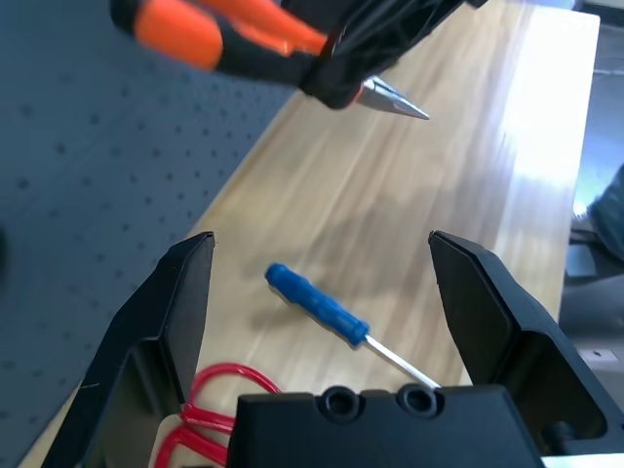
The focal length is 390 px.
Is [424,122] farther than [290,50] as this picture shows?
Yes

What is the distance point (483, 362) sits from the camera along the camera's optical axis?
9.4 centimetres

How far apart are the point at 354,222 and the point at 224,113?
0.467 feet

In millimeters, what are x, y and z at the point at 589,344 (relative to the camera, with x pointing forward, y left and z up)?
(363, -265, -103)

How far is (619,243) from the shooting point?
100.5 centimetres

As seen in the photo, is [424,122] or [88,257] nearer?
[88,257]

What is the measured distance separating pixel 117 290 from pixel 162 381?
0.710 feet

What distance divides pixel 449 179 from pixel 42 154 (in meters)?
0.31

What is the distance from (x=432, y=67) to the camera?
44.6 centimetres

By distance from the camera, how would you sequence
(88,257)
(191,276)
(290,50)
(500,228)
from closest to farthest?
1. (191,276)
2. (290,50)
3. (88,257)
4. (500,228)

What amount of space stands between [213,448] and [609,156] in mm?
1636

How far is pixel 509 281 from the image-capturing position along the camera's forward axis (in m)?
0.09

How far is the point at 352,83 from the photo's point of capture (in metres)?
0.19

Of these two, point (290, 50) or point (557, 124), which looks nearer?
point (290, 50)

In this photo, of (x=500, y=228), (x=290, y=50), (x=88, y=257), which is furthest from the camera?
(x=500, y=228)

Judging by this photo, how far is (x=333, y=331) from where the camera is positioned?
288 mm

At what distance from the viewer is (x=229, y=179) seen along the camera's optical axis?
0.37 meters

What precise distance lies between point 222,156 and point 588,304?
366 millimetres

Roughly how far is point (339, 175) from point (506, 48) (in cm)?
29.0

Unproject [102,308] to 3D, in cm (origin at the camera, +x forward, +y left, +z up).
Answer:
(26.8, 14.6, -5.0)

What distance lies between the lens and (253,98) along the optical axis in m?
0.35

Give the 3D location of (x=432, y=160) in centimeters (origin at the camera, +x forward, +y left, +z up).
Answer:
(37.0, -11.7, 7.4)

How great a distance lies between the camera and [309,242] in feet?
1.08
